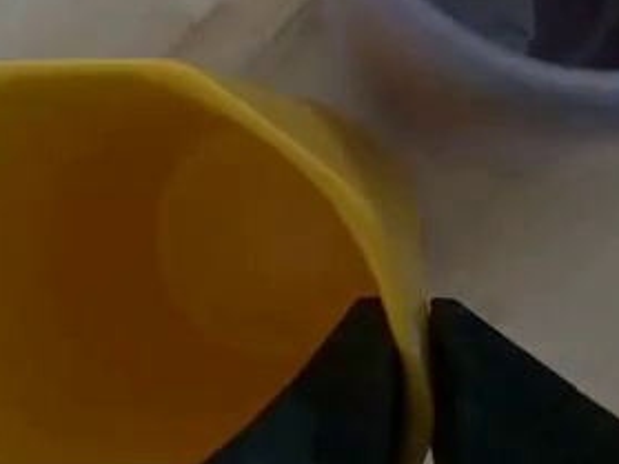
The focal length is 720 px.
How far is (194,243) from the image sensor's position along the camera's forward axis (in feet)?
0.57

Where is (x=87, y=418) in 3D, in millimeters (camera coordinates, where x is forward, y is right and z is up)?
(140, -42, -36)

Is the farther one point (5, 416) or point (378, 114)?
point (378, 114)

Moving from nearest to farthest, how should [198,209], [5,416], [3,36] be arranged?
[5,416]
[198,209]
[3,36]

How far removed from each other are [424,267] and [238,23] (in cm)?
10.5

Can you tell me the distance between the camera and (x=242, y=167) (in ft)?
0.55

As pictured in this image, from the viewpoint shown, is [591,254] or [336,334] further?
[591,254]

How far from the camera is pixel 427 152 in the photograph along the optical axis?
0.640ft

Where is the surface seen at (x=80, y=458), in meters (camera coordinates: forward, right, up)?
(0.134, -0.041, -0.041)

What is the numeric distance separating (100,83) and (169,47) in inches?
5.75

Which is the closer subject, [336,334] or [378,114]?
[336,334]

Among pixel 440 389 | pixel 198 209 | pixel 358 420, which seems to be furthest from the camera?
pixel 198 209

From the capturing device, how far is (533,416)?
6.9 cm

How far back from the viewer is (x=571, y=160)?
19.0 centimetres

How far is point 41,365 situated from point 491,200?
11.9 cm

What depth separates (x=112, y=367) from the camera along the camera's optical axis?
151mm

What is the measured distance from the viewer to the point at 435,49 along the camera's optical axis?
89 mm

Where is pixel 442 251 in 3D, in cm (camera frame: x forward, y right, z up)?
(19.6, 3.7, -0.5)

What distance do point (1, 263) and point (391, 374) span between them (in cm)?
7.9

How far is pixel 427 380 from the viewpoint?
0.09 m

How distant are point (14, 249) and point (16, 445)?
0.03 m

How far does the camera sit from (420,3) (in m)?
0.09

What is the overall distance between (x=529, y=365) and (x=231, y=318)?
106 mm
